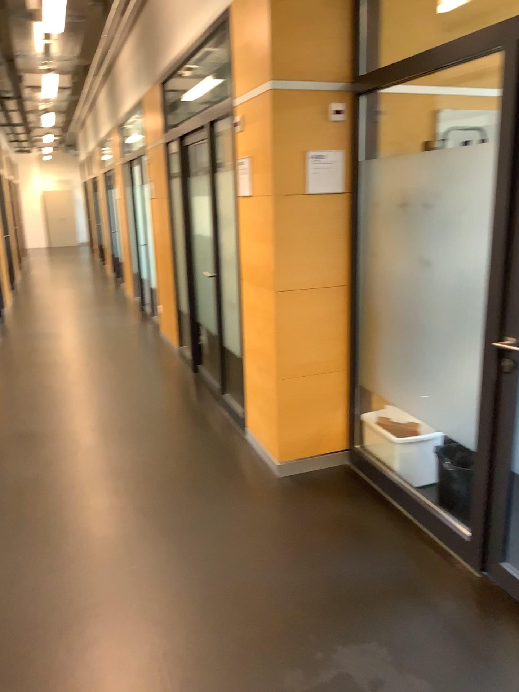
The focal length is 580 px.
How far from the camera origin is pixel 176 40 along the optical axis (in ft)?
13.6

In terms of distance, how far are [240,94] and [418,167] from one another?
113 centimetres

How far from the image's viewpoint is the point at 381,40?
10.3 feet

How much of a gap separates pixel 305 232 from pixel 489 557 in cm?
177

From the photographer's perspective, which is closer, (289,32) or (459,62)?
(459,62)

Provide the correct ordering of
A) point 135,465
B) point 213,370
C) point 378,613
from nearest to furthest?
point 378,613, point 135,465, point 213,370

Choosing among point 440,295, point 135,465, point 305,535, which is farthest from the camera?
point 135,465

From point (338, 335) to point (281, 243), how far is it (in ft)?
1.95

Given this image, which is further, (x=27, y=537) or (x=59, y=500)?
(x=59, y=500)

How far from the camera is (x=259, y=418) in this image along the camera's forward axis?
3.33m

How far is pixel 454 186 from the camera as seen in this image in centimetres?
236

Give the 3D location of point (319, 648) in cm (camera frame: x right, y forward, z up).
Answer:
(22, 206, -111)

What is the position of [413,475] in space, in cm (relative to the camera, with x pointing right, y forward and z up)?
(78, 290, -69)

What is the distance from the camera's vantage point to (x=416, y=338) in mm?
2746

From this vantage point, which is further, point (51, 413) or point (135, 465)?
point (51, 413)

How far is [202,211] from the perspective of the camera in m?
4.25

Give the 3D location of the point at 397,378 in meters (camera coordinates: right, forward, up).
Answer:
(0.72, 2.98, -0.21)

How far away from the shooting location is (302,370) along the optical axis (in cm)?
327

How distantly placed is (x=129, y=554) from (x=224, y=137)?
2.56 m

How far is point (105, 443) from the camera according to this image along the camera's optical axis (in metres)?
3.82

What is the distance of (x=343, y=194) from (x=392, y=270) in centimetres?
51

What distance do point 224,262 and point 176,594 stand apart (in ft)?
6.58

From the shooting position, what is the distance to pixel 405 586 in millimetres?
2375
